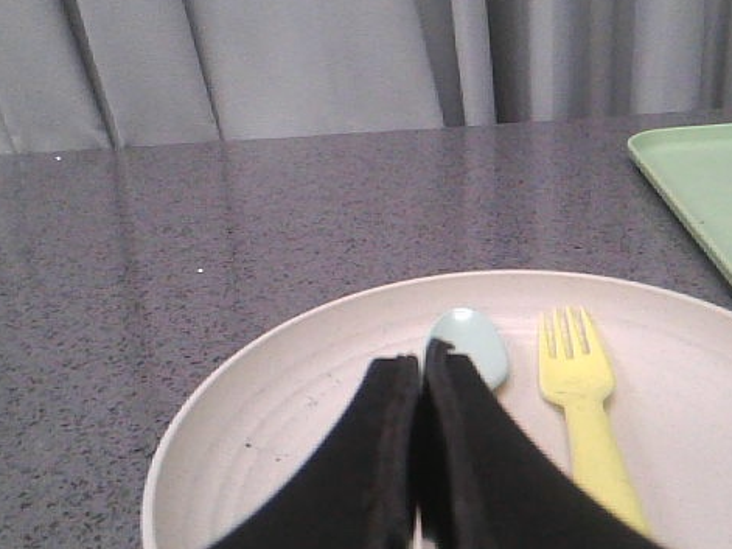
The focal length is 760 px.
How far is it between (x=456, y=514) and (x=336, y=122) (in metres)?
0.597

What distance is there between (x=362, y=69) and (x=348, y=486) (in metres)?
0.584

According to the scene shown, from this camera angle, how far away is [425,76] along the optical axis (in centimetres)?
63.0

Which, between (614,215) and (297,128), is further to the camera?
(297,128)

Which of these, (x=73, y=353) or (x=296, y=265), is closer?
(x=73, y=353)

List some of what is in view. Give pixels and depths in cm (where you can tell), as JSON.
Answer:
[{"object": "pale round plate", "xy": [311, 420], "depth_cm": 27.3}, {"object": "pale blue-green spoon", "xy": [473, 344]}, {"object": "pale-yellow fork", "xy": [582, 405], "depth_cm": 25.3}]

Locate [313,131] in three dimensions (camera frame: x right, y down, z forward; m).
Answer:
(-0.046, -0.124, 0.661)

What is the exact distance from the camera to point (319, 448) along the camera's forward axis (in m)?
0.090

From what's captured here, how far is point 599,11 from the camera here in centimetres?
61.5

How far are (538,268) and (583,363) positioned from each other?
0.107m

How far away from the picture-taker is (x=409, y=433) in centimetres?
9.9

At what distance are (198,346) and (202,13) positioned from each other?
1.247ft

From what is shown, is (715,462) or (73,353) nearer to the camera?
(715,462)

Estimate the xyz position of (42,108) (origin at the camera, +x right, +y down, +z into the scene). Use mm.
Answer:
(-274, -142, 666)

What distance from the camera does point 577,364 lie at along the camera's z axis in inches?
10.80

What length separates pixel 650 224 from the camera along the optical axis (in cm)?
40.9

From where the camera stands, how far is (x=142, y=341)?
35.0 cm

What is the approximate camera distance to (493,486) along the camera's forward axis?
80 mm
